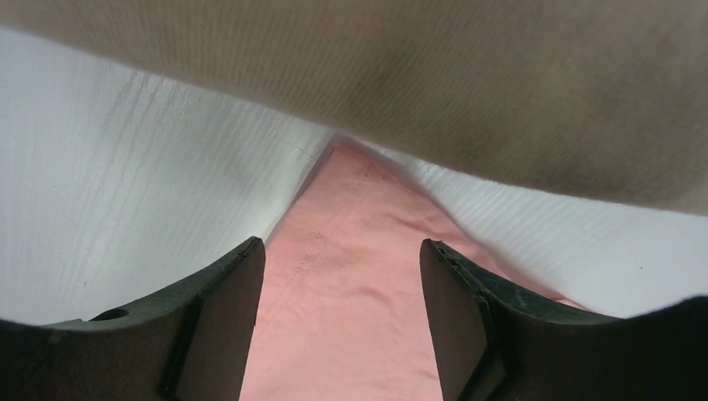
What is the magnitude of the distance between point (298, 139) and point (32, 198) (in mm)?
126

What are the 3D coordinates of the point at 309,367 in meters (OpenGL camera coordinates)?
(-0.033, -0.122, -0.263)

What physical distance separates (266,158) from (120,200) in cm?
7.3

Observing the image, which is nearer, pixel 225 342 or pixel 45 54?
pixel 225 342

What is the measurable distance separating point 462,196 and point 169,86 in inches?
5.12

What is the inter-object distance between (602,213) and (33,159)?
259mm

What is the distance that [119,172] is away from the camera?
0.507 feet

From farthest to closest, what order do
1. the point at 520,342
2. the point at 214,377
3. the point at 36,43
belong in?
the point at 36,43, the point at 214,377, the point at 520,342

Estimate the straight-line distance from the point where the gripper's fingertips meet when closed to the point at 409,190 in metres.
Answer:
0.04

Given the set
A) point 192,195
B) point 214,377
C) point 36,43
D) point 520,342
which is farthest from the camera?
point 192,195

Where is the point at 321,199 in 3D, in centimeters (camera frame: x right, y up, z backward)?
(-1.5, 0.1, -16.5)

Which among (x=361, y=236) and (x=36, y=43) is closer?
(x=36, y=43)

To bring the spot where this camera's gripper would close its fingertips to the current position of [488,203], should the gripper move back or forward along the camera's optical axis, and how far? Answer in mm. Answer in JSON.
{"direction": "forward", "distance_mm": 21}

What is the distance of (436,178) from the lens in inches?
6.32

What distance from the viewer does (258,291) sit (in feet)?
0.44

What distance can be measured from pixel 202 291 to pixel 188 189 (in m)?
0.09

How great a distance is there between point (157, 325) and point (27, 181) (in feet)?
0.48

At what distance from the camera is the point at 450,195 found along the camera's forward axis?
166mm

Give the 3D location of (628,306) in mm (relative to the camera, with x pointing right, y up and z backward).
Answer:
(174, -67, -226)

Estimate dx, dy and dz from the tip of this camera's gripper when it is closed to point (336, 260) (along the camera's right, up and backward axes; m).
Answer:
(-0.006, -0.013, -0.041)

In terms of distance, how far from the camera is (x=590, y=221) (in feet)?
0.59

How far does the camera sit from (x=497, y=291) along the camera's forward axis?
0.09 meters

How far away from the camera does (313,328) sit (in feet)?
0.76

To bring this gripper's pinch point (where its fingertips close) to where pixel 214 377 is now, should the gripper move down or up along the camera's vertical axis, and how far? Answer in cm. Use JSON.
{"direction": "down", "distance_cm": 2.6}

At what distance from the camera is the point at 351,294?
209 mm

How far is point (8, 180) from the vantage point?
0.16 meters

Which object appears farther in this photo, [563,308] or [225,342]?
[225,342]
